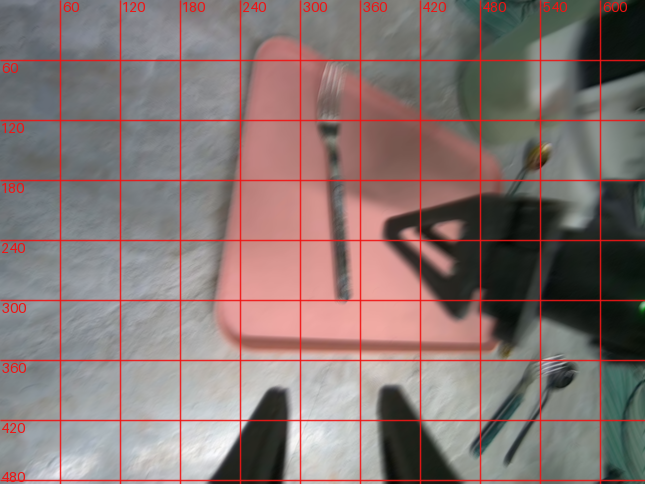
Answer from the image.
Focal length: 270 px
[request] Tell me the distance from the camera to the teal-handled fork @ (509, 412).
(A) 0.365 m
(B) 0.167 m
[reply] (A)
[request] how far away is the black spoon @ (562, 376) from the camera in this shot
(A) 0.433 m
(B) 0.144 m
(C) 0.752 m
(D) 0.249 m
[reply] (A)
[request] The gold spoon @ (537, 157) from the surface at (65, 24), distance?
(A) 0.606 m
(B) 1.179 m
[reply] (A)
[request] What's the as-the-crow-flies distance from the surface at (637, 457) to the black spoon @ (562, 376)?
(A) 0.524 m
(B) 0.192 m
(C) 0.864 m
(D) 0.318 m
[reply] (D)
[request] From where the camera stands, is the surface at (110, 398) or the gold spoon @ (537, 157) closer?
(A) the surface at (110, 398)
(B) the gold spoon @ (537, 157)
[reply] (A)
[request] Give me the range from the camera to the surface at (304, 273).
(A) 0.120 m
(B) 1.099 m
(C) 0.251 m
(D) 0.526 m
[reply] (C)
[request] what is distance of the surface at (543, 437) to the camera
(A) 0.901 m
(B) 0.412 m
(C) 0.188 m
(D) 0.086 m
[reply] (B)
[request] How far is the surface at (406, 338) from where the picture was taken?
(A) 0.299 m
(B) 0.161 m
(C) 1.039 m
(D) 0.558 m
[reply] (A)
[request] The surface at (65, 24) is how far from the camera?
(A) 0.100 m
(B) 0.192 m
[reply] (B)
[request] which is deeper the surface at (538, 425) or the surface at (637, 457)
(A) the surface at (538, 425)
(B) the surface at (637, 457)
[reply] (B)
